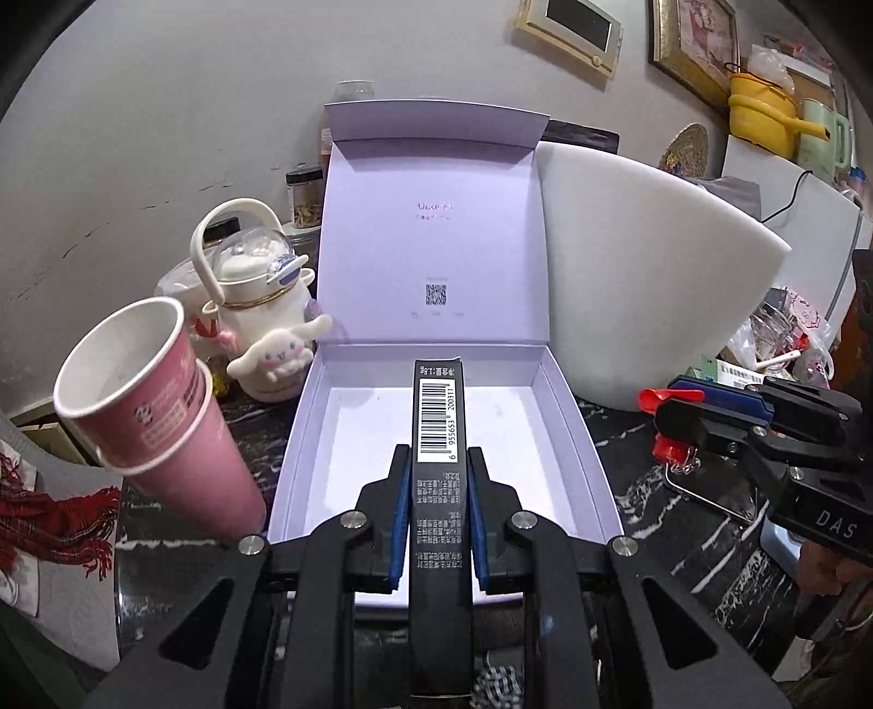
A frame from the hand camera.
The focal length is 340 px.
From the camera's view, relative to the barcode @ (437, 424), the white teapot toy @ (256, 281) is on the left.
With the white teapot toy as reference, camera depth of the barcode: closer.
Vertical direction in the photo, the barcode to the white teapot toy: up.
